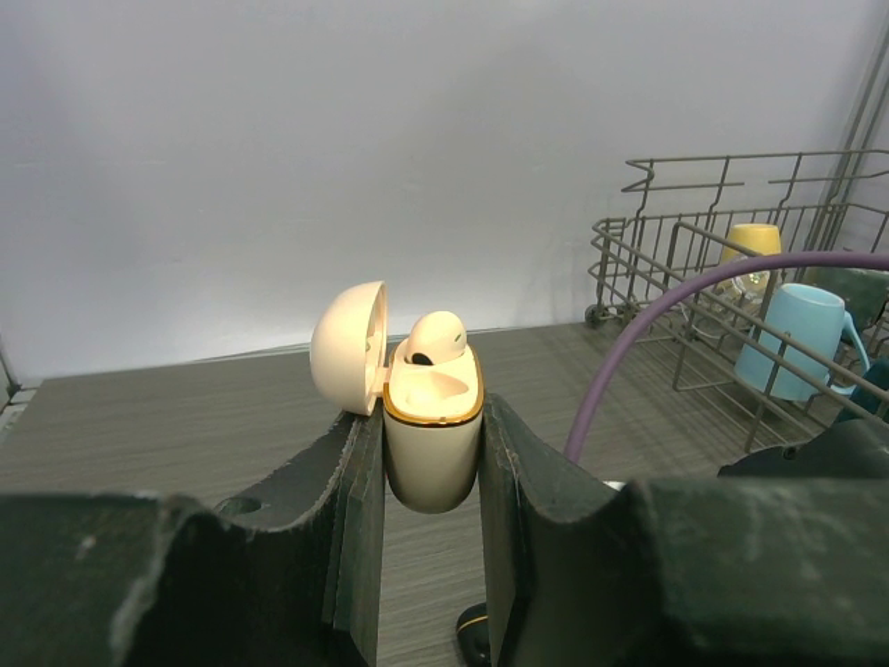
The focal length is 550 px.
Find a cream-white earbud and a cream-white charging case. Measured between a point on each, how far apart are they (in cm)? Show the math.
Cream-white earbud: pixel (436, 341), depth ≈ 13.7 cm
Cream-white charging case: pixel (434, 403), depth ≈ 11.8 cm
Gap across the image ≈ 1.3 cm
Depth gap = 13.7 - 11.8 = 1.9 cm
Straight-line distance = √(gap across the image² + depth gap²) = √(1.3² + 1.9²) = 2.3 cm
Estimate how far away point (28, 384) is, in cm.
65.0
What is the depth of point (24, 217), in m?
0.58
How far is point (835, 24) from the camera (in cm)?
74.3
